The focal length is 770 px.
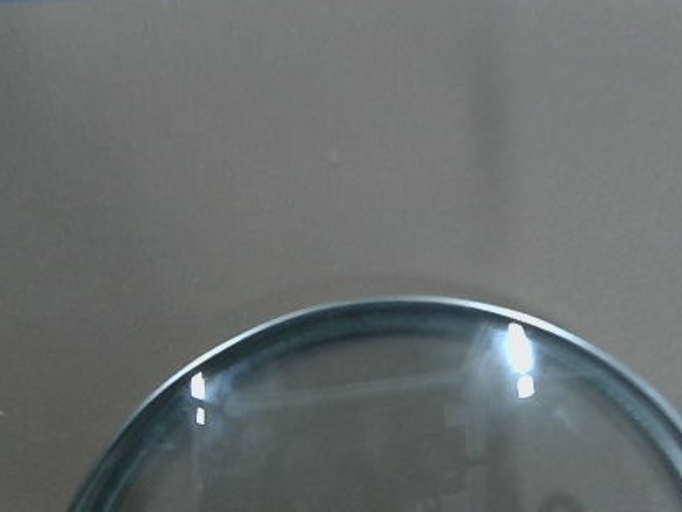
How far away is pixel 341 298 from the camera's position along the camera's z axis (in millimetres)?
188

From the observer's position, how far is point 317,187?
0.617 ft

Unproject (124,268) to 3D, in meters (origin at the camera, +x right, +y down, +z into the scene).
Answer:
(-0.052, 0.003, 0.192)

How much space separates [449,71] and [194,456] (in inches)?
4.41

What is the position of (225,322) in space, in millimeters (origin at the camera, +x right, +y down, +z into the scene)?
(-28, 16, 190)

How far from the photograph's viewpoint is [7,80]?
0.193 metres

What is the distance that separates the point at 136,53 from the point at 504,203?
0.095m

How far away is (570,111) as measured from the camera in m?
0.184

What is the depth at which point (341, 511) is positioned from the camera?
18.6cm

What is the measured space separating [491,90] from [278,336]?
7.9 cm

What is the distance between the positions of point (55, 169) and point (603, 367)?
14.0 centimetres

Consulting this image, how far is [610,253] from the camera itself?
0.184 meters

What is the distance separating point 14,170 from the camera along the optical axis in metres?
0.193

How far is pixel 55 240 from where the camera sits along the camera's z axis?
193 mm

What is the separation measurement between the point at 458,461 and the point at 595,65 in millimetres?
102

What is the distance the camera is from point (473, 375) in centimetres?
18.3

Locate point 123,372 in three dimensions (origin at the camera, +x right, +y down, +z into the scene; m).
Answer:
(-0.053, 0.029, 0.191)

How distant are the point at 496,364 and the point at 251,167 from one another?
0.076 metres
